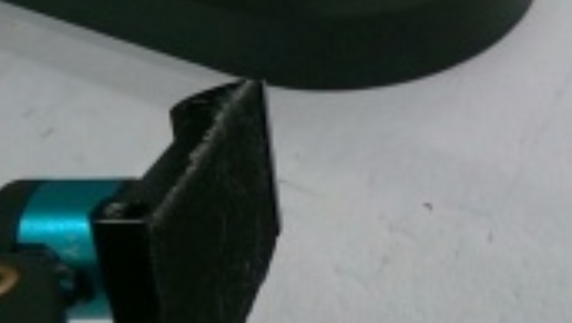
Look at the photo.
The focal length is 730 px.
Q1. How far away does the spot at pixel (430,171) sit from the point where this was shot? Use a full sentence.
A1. Relative to the camera, the spot at pixel (430,171) sits at a depth of 21.3 centimeters.

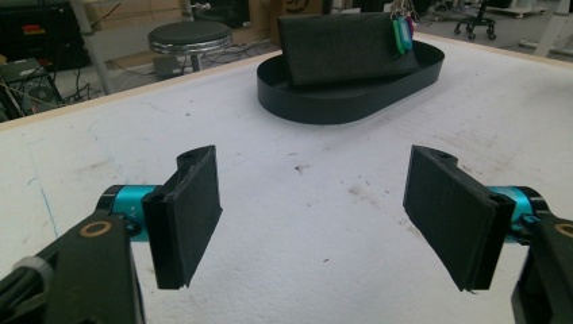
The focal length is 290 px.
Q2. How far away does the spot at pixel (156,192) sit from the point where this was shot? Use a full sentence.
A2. Relative to the camera, the spot at pixel (156,192) sits at a depth of 7.8 centimeters.

